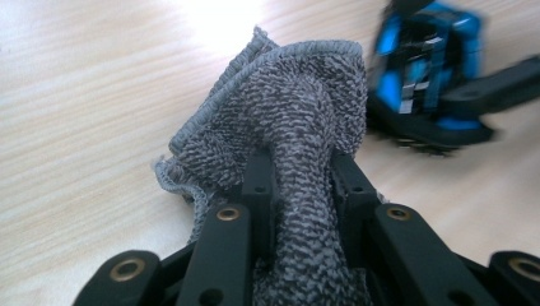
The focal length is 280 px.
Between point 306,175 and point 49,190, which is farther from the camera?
point 49,190

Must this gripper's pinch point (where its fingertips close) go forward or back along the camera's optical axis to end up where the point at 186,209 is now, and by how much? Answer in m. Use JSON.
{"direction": "forward", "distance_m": 0.028}

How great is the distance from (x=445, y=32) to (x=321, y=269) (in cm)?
17.1

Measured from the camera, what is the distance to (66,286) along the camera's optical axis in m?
0.12

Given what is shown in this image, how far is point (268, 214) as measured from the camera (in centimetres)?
6.6

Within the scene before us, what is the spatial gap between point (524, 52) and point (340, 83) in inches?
8.48

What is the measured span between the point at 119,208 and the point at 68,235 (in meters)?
0.03

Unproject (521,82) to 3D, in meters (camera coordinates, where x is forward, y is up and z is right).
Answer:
(0.119, 0.031, 0.109)

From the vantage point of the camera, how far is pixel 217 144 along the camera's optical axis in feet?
0.33

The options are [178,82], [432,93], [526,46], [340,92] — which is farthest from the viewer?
[526,46]

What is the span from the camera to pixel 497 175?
0.16 meters

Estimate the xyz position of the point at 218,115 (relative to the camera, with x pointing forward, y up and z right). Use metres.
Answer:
(0.096, 0.013, -0.018)

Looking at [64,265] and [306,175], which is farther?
[64,265]

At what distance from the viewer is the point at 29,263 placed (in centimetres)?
12.6

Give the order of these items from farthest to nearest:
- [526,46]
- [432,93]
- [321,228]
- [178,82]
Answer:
[526,46], [178,82], [432,93], [321,228]

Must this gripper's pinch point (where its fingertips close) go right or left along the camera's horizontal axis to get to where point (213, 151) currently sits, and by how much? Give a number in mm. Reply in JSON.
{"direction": "left", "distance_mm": 30}

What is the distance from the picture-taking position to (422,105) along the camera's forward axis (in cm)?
14.5

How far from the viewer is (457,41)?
165mm

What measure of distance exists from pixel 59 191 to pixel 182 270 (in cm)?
11.8

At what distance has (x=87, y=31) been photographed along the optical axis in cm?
19.8

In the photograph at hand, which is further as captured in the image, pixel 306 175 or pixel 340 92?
pixel 340 92

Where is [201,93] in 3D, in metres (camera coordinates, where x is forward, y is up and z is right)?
(0.177, 0.038, -0.044)

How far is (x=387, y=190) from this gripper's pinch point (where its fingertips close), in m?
0.07

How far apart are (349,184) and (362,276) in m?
0.02

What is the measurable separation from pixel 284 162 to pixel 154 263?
0.128ft

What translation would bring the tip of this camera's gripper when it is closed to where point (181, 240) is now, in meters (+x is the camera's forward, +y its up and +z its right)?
(0.021, -0.035, -0.053)

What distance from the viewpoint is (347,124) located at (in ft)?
0.31
